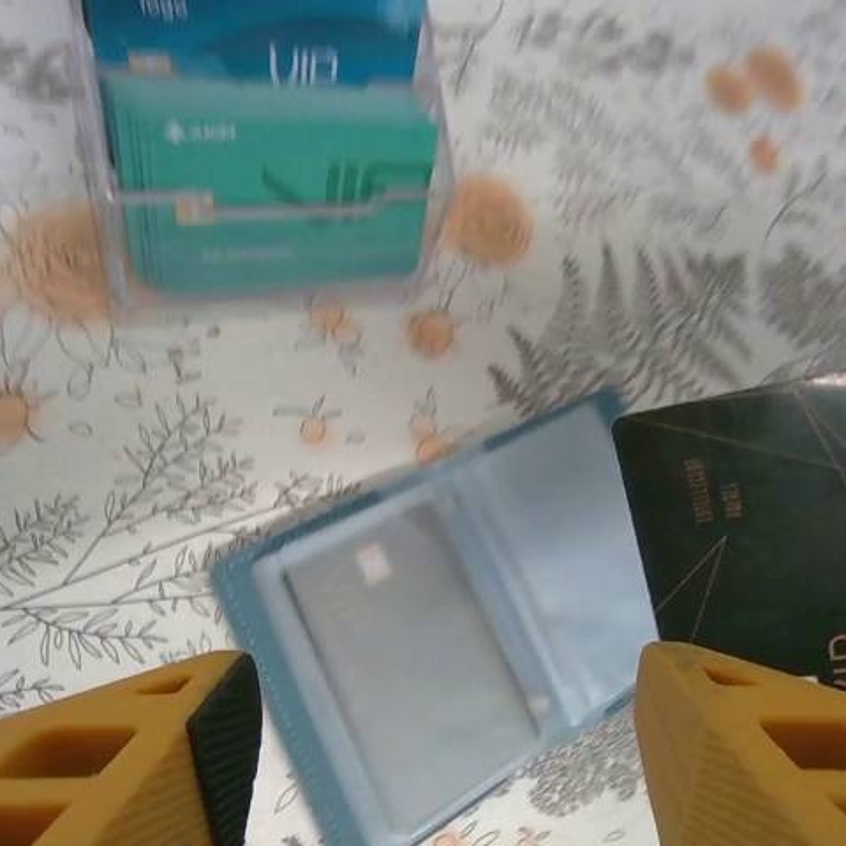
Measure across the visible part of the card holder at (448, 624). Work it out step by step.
Actual size: about 10.4 cm
Edge pixels: (408, 479), (531, 758)
Apparent size = sqrt((531 - 408)^2 + (758 - 479)^2) = 305 px
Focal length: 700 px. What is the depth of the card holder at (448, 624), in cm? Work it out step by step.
Distance from the camera = focal length * actual size / apparent size = 700 * 10.4 / 305 = 23.9 cm
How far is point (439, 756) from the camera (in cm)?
22.3
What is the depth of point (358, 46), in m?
0.208
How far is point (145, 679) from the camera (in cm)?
8.2
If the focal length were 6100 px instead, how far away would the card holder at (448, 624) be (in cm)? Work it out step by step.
Distance from the camera = focal length * actual size / apparent size = 6100 * 10.4 / 305 = 208.0 cm
